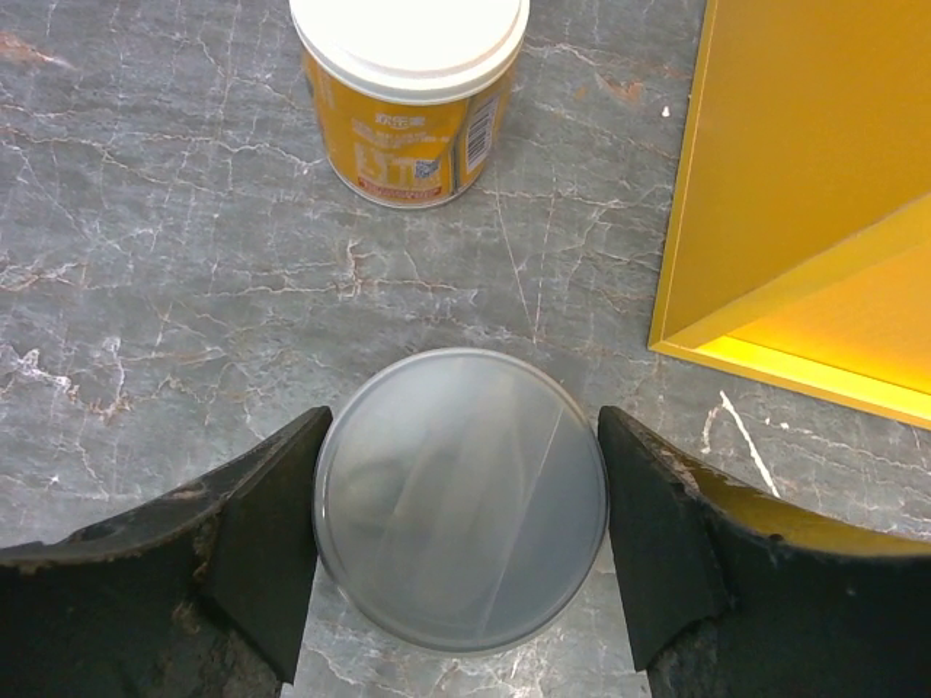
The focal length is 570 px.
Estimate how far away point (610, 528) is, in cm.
14.0
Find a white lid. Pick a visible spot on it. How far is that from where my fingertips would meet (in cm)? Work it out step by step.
Where the fingertips would meet: pixel (465, 421), depth ≈ 14.9 cm
White lid: pixel (409, 51), depth ≈ 14.8 cm
Ahead = object depth − fingertip depth = 14.8 − 14.9 = -0.1 cm
Right of the fingertips ≈ -1.5 cm
Down from the fingertips ≈ -9.7 cm
Straight-line distance = √(ahead² + right² + down²) = √((-0.1)² + (-1.5)² + (-9.7)²) = 9.8 cm
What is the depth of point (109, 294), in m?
0.194
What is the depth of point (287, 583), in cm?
11.1
